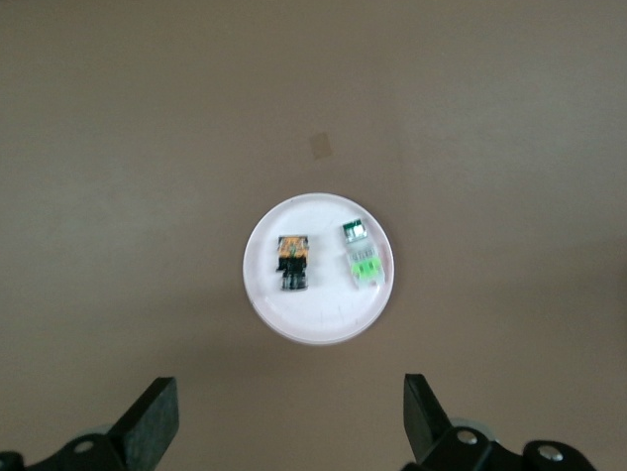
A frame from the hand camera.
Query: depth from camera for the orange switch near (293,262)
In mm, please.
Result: about 464 millimetres
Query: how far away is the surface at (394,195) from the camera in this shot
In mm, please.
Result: about 471 millimetres
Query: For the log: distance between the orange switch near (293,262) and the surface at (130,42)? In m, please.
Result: about 0.354 metres
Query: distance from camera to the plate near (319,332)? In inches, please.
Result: about 19.2 inches
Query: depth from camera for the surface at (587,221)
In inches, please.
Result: about 17.7 inches
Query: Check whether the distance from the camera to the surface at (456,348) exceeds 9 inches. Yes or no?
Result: yes
